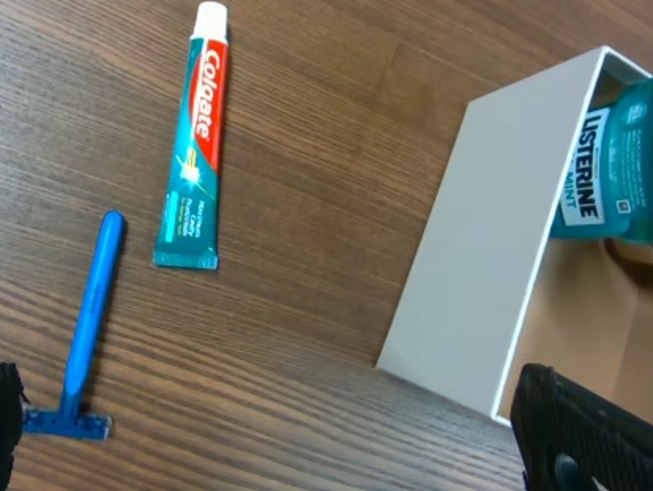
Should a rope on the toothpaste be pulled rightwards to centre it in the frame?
Yes.
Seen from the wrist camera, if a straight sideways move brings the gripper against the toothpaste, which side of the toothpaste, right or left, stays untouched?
Left.
